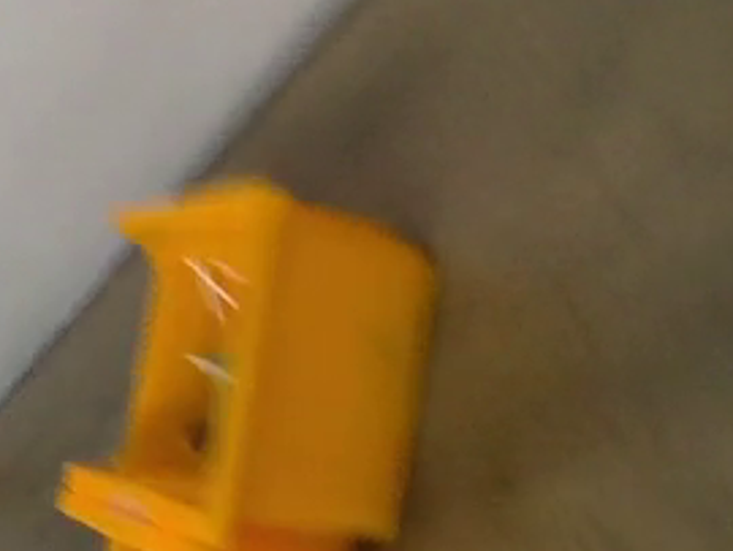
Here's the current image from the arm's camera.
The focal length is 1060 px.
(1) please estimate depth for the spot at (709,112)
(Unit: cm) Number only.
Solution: 31.4
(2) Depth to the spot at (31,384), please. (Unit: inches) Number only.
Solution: 30.2
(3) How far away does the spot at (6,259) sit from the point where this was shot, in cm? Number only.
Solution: 69.4
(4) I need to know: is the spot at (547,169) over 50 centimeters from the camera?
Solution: no
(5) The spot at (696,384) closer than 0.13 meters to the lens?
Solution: no
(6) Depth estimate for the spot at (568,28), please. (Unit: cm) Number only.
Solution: 37.1
